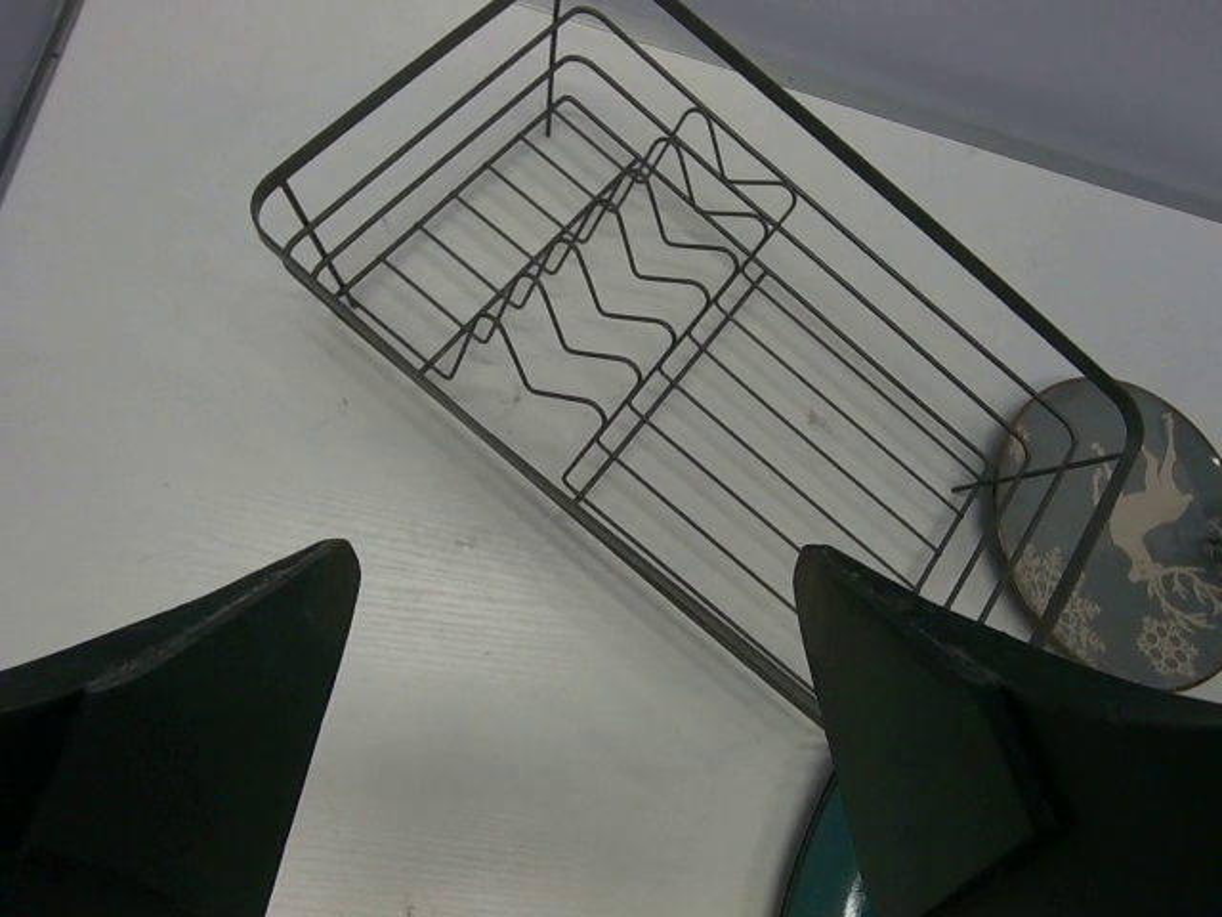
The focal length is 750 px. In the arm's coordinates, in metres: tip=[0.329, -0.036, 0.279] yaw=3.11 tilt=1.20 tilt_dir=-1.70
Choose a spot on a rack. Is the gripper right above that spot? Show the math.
Rack: pixel (732, 358)
Where the gripper would land: (464, 648)
Offset right in the picture ≈ 0.153 m
Offset up in the picture ≈ 0.180 m
Picture right, in the arm's axes = (cos(yaw), sin(yaw)) = (cos(3.11), sin(3.11)) = (-1.000, 0.032)
Picture up, in the arm's axes = (-sin(yaw), cos(yaw)) = (-0.032, -1.000)
Move = offset right × picture right + offset up × picture up = 0.153 × (-1.000, 0.032) + 0.180 × (-0.032, -1.000) = (-0.159, -0.175) m
Goal = tip + move = (0.329, -0.036) + (-0.159, -0.175) = (0.170, -0.211) m
Length of the move = √((-0.159)² + (-0.175)²) = 0.236 m
Lined up (within 0.02 m)? 0.236 ≥ 0.02, so no
